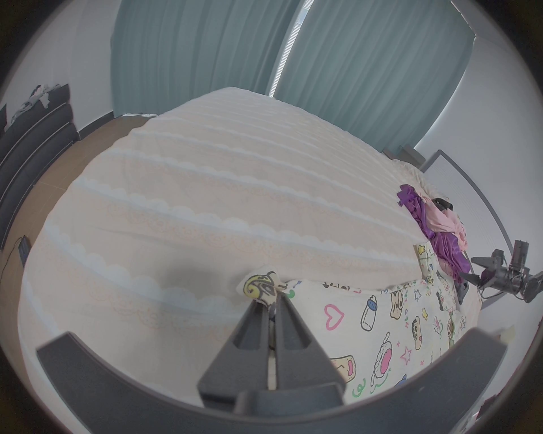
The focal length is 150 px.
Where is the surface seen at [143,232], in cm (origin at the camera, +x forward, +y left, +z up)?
(11.0, 11.8, -1.5)

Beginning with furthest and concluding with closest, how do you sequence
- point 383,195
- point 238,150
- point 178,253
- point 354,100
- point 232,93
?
point 354,100 > point 232,93 > point 383,195 > point 238,150 > point 178,253

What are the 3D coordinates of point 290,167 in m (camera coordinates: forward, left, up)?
(0.257, -0.036, 0.088)

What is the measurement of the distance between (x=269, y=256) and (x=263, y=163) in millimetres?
163

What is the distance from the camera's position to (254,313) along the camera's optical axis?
6.9cm

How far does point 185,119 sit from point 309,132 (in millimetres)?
398

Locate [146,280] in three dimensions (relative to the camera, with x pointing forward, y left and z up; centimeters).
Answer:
(8.9, 9.8, -5.0)

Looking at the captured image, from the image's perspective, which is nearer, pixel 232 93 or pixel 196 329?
pixel 196 329

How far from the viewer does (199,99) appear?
41.2 cm

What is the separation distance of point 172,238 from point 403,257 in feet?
1.202

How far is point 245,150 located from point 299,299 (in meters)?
0.243

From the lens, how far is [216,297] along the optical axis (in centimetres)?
10.0

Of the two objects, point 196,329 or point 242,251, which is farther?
point 242,251

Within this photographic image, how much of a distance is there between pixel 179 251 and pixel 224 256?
4.0 centimetres

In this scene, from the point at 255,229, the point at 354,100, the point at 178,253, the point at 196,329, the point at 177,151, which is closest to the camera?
the point at 196,329

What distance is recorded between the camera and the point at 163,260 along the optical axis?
10.4 centimetres

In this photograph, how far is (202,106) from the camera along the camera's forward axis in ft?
1.174

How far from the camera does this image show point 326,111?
1.099 m

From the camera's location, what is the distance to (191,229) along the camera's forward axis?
13.0cm

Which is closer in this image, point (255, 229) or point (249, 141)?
point (255, 229)

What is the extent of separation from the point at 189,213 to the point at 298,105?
4.495 ft

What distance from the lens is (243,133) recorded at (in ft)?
0.975

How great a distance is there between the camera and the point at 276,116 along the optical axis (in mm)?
475
